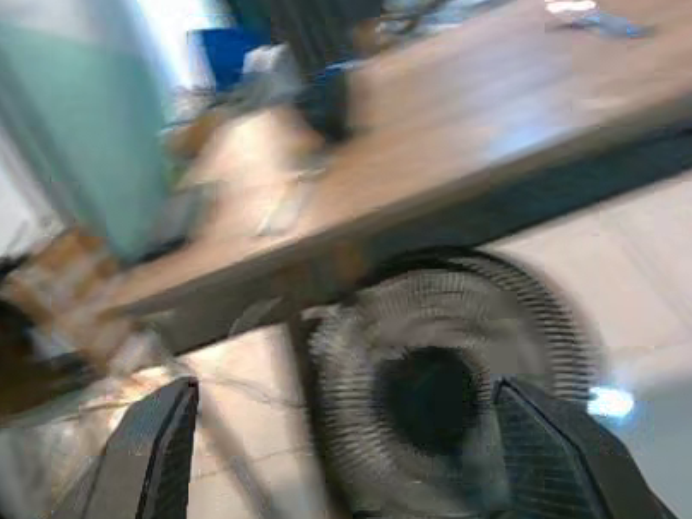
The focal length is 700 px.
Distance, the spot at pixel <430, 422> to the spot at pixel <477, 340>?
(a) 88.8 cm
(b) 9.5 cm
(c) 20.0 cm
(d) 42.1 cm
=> b
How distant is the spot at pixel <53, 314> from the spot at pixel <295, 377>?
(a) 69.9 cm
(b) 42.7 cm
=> a
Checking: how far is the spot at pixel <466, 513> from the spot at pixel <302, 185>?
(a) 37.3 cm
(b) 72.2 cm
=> a
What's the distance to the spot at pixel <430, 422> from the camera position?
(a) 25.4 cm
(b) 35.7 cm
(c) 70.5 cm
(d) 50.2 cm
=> c
